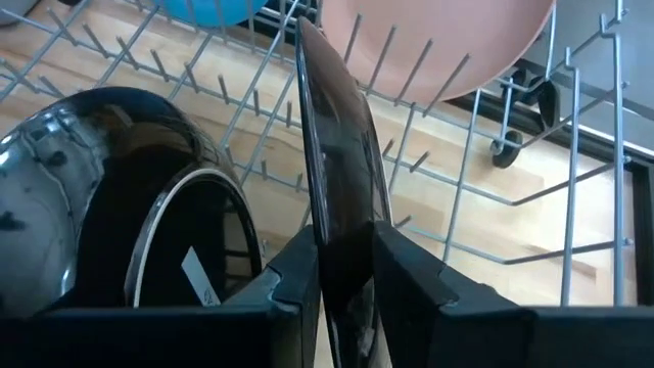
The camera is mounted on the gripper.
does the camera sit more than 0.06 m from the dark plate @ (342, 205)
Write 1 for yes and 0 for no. 1
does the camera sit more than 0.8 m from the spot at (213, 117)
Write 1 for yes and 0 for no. 0
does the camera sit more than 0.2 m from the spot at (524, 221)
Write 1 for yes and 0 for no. 1
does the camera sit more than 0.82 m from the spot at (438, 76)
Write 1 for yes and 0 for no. 0
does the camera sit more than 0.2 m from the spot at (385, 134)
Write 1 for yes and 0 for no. 1
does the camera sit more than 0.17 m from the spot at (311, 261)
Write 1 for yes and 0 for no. 0
